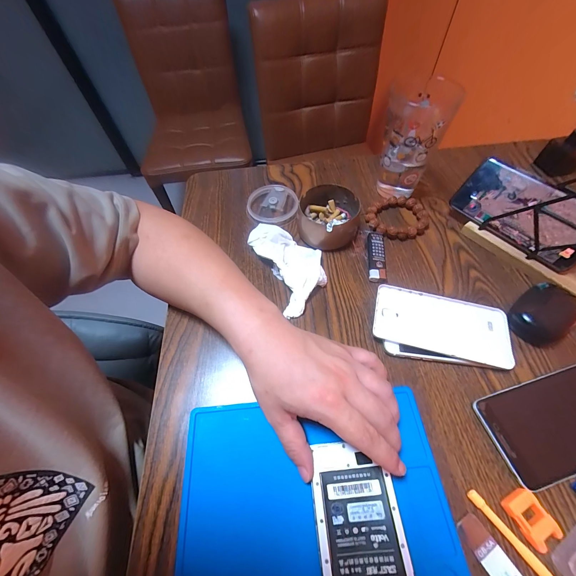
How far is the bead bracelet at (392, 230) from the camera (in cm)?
39.8
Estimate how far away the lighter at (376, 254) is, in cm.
36.8
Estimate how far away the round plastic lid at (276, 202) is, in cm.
42.7
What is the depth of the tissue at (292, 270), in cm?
35.9
